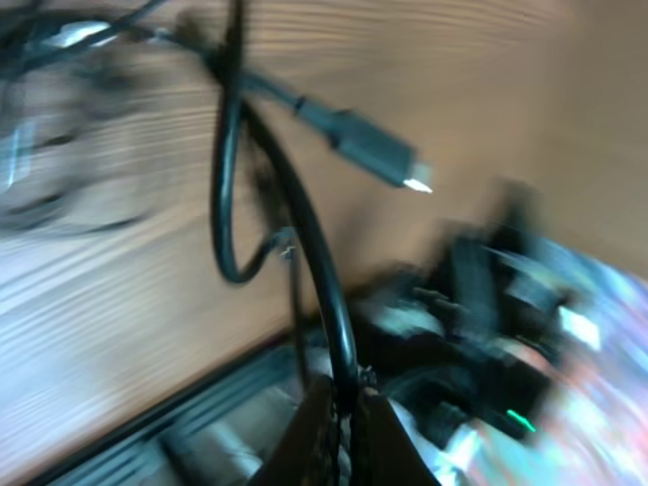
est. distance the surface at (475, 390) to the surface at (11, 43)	42.0 centimetres
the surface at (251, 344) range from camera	48.6 centimetres
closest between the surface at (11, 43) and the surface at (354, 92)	the surface at (11, 43)
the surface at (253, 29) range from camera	32.2 centimetres
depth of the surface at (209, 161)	35.0 centimetres
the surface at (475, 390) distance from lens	39.6 centimetres
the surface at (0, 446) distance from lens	35.3 centimetres
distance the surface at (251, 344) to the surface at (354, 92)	28.5 centimetres
